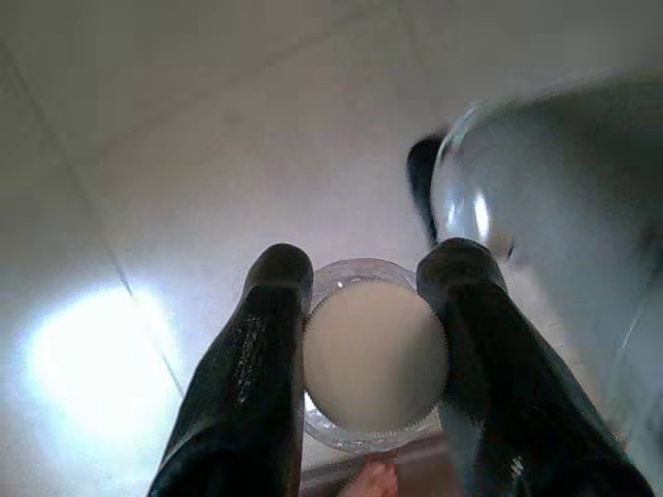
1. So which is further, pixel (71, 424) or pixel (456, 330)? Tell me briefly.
Pixel (71, 424) is further away.
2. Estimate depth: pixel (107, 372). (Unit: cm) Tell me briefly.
Its depth is about 72.3 centimeters.
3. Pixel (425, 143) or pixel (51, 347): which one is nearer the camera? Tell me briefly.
Pixel (425, 143) is closest.
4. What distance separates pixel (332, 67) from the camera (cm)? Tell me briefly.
56.4 centimeters from the camera.
